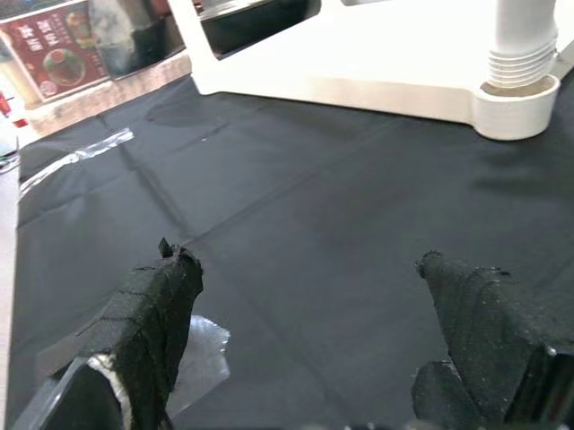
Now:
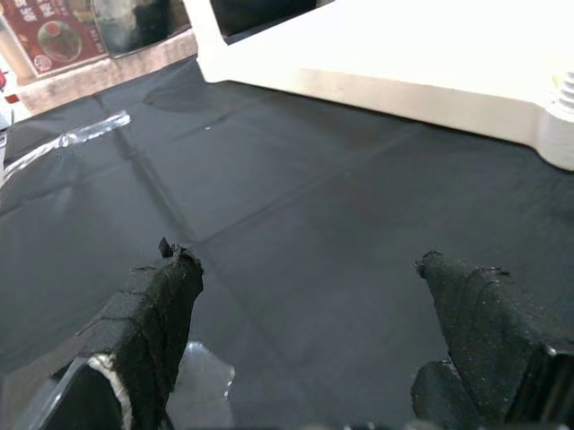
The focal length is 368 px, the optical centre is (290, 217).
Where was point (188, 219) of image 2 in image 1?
[189, 218]
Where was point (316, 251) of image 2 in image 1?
[300, 236]
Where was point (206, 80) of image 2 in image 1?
[200, 92]
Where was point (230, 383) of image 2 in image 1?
[227, 345]
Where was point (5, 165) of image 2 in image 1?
[21, 182]
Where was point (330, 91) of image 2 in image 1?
[314, 98]
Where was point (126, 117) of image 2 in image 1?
[129, 134]
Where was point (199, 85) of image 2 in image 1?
[196, 101]
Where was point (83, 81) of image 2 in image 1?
[87, 102]
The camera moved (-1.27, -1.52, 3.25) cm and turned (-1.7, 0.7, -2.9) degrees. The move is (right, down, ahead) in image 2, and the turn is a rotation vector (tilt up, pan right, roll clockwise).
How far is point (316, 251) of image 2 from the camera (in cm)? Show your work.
In image 1: (300, 236)
Lens distortion: small
Corrected for the turn = (300, 236) rotated by (1.7, -0.7, 2.9) degrees = (295, 225)
Parallax in y = 225 − 251 = -26 px
Pixels from centre = 225 − 217 = 8 px
Depth = (focal length × move down − pixels from centre × move ahead) ÷ parallax = (368 × (-1.52) − 8 × 3.25) ÷ (-26) = (-559.36 − 26) ÷ (-26) = -585.36 ÷ (-26) = 22.5 cm
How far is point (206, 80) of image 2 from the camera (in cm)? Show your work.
In image 1: (200, 92)
Lens distortion: small
Corrected for the turn = (200, 92) rotated by (1.7, -0.7, 2.9) degrees = (201, 75)
Parallax in x = 201 − 206 = -5 px, too small to triangulate
Estimated depth ≈ 55.8 cm
